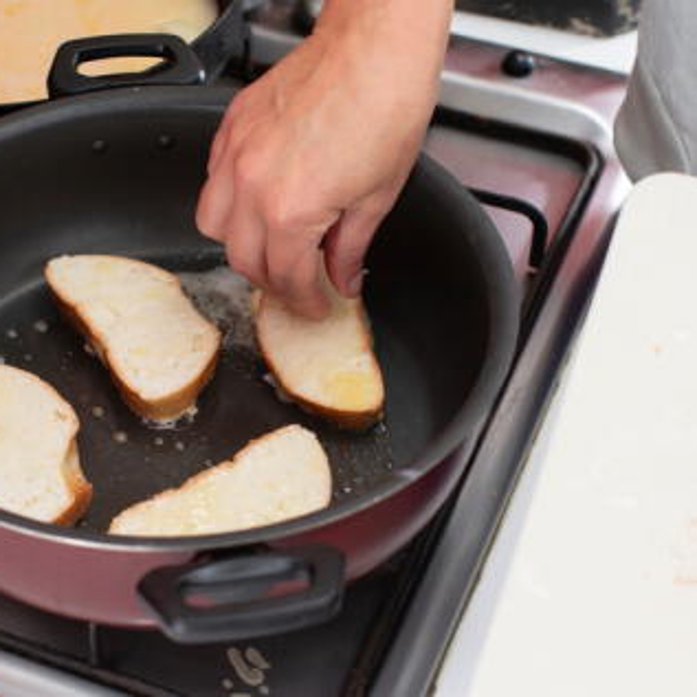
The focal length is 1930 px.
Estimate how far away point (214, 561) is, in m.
0.669
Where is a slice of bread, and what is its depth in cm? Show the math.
Location: (240, 491)
Endpoints: (113, 533), (326, 460)
Apparent size = √((326 − 113)² + (533 − 460)²) = 225 px
Physical size ≈ 9.1 cm
Depth = focal length × physical size ÷ apparent size = 1930 × 9.1 ÷ 225 = 78.1 cm
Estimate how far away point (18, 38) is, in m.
1.007
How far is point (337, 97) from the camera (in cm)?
76.1
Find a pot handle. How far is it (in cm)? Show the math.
Location: (245, 594)
Endpoints: (148, 605), (344, 581)
Apparent size = √((344 − 148)² + (605 − 581)²) = 197 px
Physical size ≈ 6.8 cm
Depth = focal length × physical size ÷ apparent size = 1930 × 6.8 ÷ 197 = 66.6 cm
